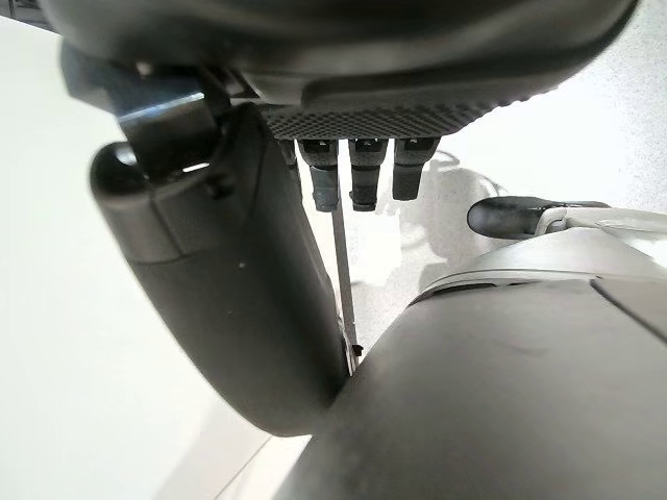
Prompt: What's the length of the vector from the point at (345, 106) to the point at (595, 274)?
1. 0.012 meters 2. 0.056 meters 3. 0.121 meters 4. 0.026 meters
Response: 3

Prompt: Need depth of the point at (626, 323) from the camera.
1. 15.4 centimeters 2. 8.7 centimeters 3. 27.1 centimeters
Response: 2

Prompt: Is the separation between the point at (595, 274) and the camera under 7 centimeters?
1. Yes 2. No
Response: 2

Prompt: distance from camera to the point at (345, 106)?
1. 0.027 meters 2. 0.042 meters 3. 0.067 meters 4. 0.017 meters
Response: 3

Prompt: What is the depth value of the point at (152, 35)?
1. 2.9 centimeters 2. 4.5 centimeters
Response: 2

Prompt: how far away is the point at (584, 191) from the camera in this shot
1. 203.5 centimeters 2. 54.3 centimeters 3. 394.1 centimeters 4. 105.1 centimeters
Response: 2

